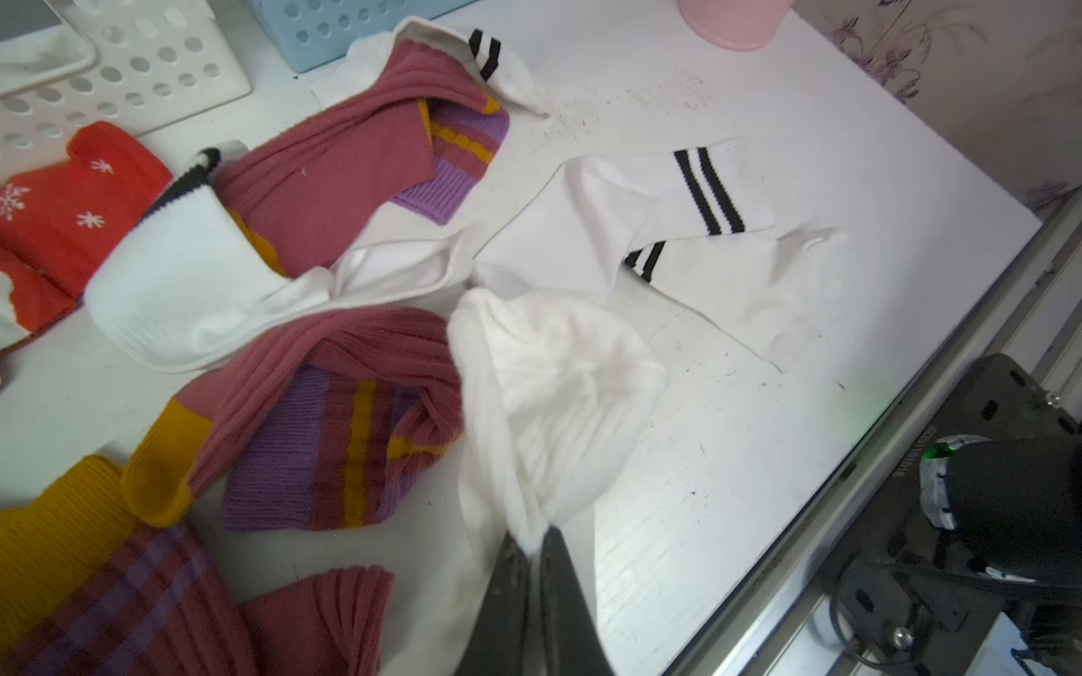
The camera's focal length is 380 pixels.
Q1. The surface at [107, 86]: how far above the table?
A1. 3.7 cm

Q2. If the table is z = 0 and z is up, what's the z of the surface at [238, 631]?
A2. 2.0 cm

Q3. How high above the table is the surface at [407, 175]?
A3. 1.7 cm

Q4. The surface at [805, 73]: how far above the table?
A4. 0.0 cm

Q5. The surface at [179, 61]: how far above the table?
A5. 3.7 cm

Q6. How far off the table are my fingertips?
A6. 11.0 cm

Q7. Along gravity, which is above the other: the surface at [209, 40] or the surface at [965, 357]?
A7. The surface at [209, 40]

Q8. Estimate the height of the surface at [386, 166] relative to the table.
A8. 2.4 cm

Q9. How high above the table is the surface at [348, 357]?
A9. 3.7 cm

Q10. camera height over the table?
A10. 21.6 cm

